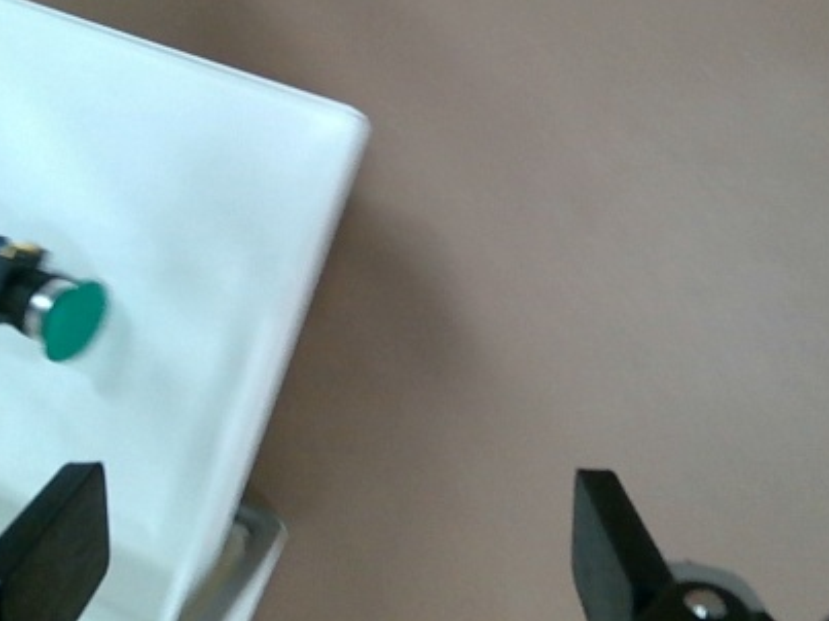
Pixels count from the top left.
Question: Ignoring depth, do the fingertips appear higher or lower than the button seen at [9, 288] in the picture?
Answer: Lower.

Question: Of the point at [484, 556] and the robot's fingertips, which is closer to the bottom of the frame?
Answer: The point at [484, 556].

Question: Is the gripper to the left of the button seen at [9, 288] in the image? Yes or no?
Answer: No.

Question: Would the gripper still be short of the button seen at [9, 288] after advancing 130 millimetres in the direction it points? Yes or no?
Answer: Yes.

